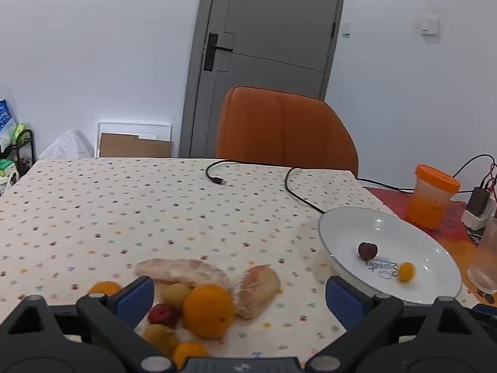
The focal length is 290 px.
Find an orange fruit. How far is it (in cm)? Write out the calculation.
Pixel: (208, 313)
Opposite edges: (182, 311), (234, 311)
Size in pixels = 234 - 182 = 52 px
Real size ≈ 4.0 cm
Depth = focal length · real size / size in pixels = 290 · 4.0 / 52 = 22.3 cm
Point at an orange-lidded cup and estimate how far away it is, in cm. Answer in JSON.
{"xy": [434, 189], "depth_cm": 46.0}
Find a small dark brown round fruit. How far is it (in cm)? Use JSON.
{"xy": [368, 250], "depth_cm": 34.1}
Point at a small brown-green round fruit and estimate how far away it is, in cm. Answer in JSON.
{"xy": [157, 334], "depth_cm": 18.9}
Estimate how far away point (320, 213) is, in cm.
45.4
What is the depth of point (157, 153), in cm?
164.7
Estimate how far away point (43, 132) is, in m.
1.472
